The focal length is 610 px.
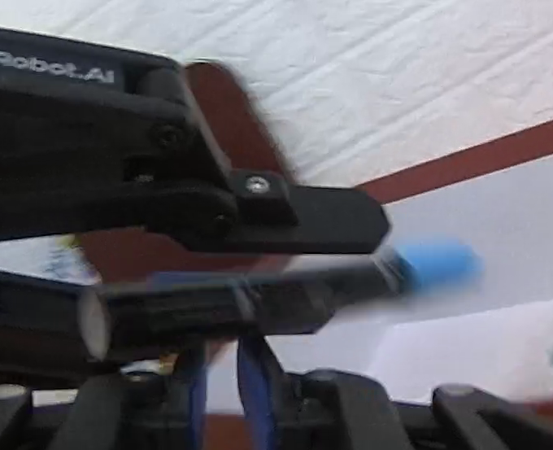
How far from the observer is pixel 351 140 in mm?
537

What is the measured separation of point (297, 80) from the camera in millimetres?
523

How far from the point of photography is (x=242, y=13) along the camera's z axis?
50.9cm

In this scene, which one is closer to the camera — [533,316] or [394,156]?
[533,316]

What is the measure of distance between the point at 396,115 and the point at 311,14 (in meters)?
0.12

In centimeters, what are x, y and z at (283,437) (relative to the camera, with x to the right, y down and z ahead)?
(0.1, 3.4, 9.4)

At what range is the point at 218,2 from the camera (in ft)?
1.66

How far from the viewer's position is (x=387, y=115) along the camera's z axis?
0.53m

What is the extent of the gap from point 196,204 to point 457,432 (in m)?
0.06

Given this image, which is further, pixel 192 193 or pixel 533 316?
pixel 533 316

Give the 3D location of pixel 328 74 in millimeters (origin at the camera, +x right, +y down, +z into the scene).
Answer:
(47, -132, 522)

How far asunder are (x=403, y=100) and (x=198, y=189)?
45.2cm

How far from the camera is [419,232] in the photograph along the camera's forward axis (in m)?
0.35

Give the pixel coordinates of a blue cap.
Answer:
(439, 266)

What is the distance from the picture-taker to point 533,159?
0.971 feet

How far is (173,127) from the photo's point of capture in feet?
0.30

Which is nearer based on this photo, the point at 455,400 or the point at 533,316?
the point at 455,400

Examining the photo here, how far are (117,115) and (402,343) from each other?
12.98 inches
